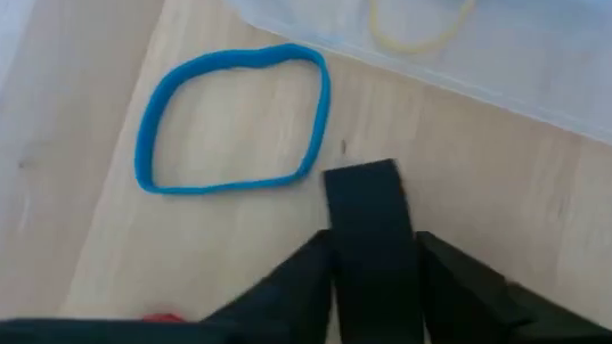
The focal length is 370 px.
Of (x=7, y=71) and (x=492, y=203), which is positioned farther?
(x=7, y=71)

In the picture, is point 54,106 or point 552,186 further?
point 54,106

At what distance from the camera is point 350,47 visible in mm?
113

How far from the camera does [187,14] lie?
0.406ft

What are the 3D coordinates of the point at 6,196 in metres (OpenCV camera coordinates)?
(-0.097, 0.008, 0.125)

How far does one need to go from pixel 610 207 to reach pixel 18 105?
18.5 cm

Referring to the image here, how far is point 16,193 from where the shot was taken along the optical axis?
12.4 cm

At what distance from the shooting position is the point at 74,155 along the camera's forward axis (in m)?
0.123

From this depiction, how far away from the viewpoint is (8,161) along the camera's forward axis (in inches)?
4.97

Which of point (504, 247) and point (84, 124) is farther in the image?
point (84, 124)

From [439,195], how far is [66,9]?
0.137 metres

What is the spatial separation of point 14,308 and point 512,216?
0.153 meters

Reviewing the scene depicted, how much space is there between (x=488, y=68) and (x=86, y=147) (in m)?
0.127

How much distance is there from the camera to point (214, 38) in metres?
0.121

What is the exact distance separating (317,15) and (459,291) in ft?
0.293

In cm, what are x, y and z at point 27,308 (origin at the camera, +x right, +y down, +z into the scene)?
(-8.6, 4.2, 11.8)

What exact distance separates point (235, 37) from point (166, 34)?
2.3 centimetres

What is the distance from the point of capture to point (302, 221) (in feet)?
0.354

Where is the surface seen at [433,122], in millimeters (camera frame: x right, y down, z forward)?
(37, -14, 106)

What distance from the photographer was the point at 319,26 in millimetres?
115

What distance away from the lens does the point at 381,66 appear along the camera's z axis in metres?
0.111
